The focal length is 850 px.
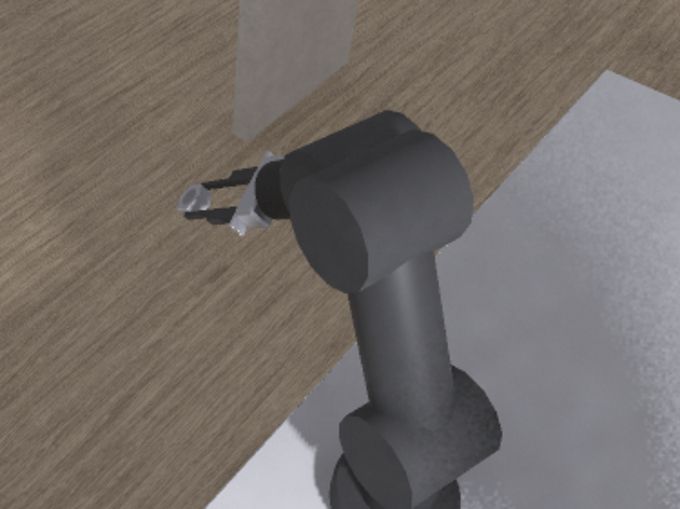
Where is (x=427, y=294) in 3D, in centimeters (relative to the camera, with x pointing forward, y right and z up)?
(76.8, 7.4, -3.5)

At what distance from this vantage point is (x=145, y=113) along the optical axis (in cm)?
255.2

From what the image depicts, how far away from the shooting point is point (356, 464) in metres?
0.88

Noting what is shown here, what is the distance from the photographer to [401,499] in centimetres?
82.6

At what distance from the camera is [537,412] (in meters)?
1.09

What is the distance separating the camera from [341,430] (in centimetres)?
86.9

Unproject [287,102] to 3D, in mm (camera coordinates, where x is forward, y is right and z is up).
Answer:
(2608, -164, 462)

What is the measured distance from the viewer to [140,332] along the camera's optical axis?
6.615ft

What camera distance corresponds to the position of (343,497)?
939 mm

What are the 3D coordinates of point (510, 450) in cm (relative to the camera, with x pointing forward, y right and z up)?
(105.2, 19.8, -23.3)

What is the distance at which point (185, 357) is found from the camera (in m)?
1.99

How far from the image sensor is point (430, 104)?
274.4 cm
